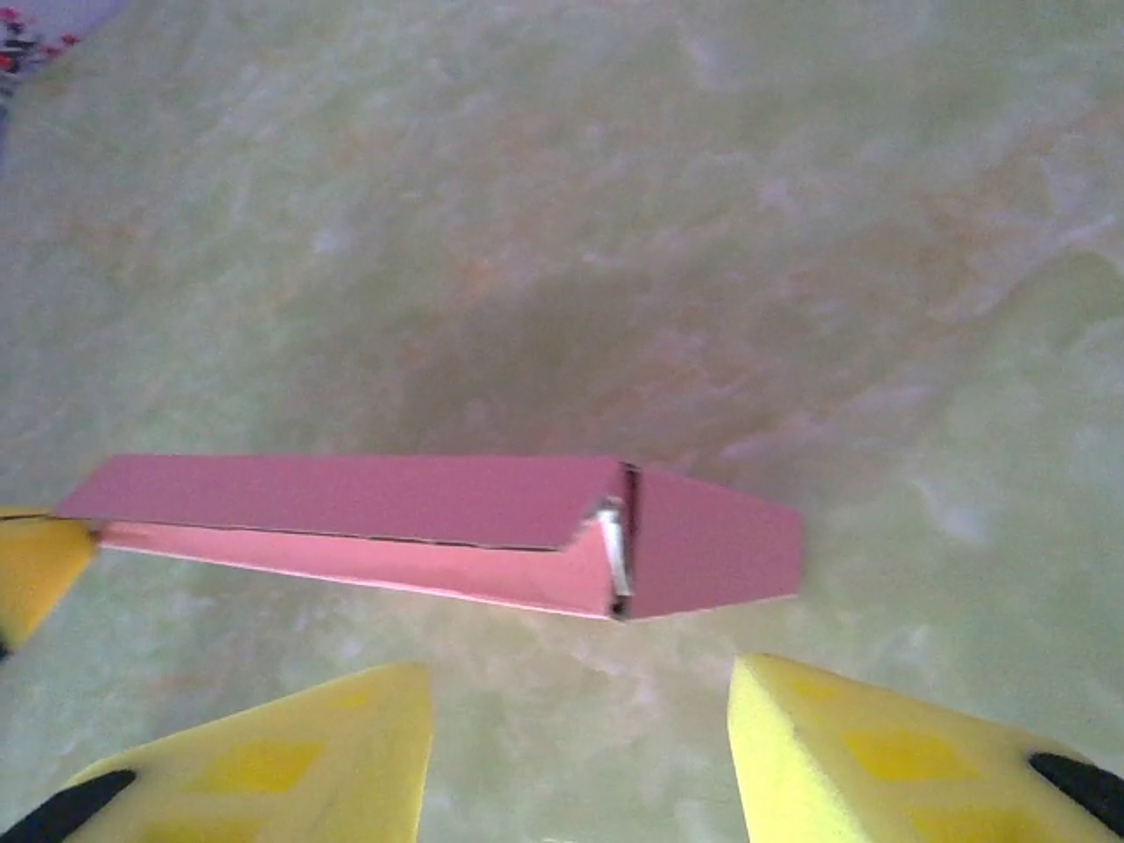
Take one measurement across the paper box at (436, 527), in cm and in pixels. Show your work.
Real size ~ 24.2 cm
Opposite edges: (57, 509), (800, 546)
Apparent size = sqrt((800 - 57)**2 + (546 - 509)**2) = 744 px
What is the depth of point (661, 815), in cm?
24.4
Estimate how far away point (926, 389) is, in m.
0.228
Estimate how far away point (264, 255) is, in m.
0.426
